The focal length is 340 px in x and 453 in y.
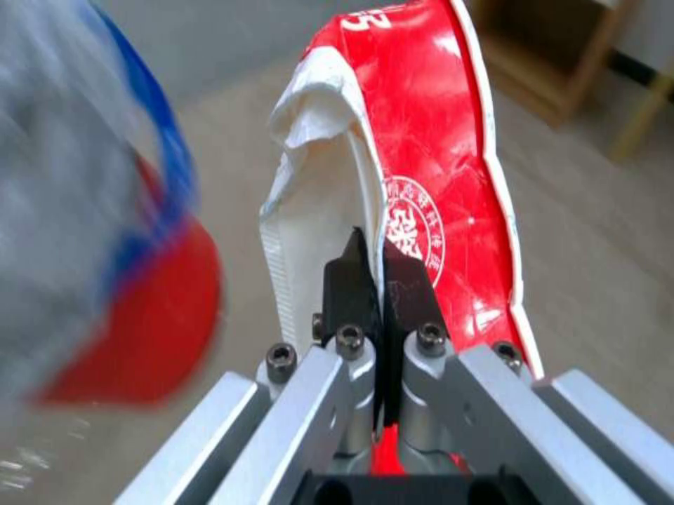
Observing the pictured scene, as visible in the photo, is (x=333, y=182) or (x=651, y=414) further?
(x=651, y=414)

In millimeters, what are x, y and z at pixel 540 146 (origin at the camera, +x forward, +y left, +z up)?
(1008, -606, 233)

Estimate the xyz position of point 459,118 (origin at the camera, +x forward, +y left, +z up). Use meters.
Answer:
(0.161, -0.058, 0.047)

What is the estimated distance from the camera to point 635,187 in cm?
94.3

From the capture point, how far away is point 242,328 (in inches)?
25.24

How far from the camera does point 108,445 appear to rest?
0.52 m

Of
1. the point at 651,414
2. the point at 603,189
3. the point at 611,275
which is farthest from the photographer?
the point at 603,189

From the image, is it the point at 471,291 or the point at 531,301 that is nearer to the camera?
the point at 471,291

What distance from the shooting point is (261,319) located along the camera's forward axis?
2.146ft

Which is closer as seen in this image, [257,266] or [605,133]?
[257,266]

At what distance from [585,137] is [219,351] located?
114.5cm

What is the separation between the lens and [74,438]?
526mm

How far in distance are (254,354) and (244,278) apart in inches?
5.30

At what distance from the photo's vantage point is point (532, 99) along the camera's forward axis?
3.497 ft

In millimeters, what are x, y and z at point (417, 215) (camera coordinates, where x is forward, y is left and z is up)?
(155, -37, 12)

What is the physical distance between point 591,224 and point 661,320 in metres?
0.21

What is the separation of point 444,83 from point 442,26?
0.02 metres

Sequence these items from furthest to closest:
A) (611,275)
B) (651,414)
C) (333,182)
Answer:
(611,275), (651,414), (333,182)

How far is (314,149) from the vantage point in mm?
134

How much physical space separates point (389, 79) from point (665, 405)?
807 millimetres

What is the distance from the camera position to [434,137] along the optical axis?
15.9 centimetres

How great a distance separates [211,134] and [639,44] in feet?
4.86

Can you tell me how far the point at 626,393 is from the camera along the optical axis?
0.64 meters
